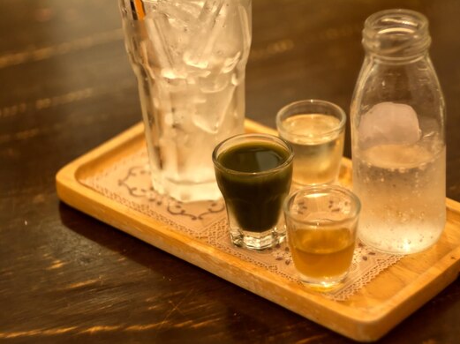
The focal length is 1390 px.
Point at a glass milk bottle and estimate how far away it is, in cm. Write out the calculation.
Location: (398, 137)
Opposite edges: (395, 10), (402, 253)
Span in the image = sqrt((402 - 395)^2 + (253 - 10)^2) = 243 px
Actual span ≈ 13.8 cm
Depth = focal length * actual span / span in the image = 1390 * 13.8 / 243 = 78.9 cm
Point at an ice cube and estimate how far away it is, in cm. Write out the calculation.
Location: (388, 125)
Opposite edges: (358, 130), (418, 121)
Span in the image = sqrt((418 - 358)^2 + (130 - 121)^2) = 61 px
Actual span ≈ 3.4 cm
Depth = focal length * actual span / span in the image = 1390 * 3.4 / 61 = 77.5 cm
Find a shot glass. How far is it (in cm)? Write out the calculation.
Location: (254, 187)
Opposite edges: (251, 133), (258, 250)
Span in the image = sqrt((258 - 251)^2 + (250 - 133)^2) = 117 px
Actual span ≈ 6.8 cm
Depth = focal length * actual span / span in the image = 1390 * 6.8 / 117 = 80.8 cm
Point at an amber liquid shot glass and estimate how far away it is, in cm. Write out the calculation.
Location: (321, 234)
Opposite edges: (321, 185), (322, 289)
Span in the image = sqrt((322 - 321)^2 + (289 - 185)^2) = 104 px
Actual span ≈ 5.8 cm
Depth = focal length * actual span / span in the image = 1390 * 5.8 / 104 = 77.5 cm
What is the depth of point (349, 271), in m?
0.785
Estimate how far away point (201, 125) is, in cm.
84.7
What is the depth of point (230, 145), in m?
0.816
